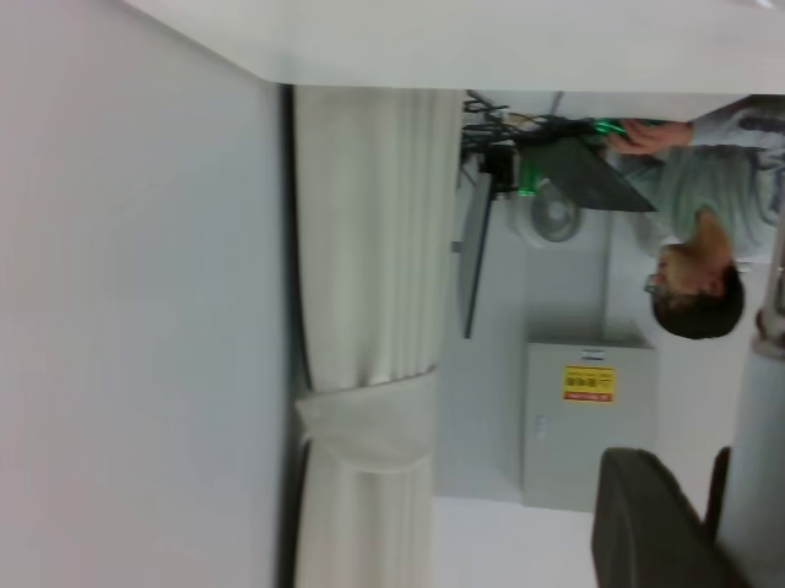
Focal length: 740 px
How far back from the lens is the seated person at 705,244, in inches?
83.9 in, roughly.

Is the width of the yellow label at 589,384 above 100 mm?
Yes.

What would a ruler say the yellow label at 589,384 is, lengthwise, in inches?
Probably 9.5 in.

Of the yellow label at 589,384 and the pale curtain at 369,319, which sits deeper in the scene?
I think the yellow label.

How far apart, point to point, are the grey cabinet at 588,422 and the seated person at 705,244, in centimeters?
Approximately 160.7 cm.

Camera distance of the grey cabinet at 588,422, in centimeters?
The grey cabinet at 588,422 sits about 355.7 cm away.

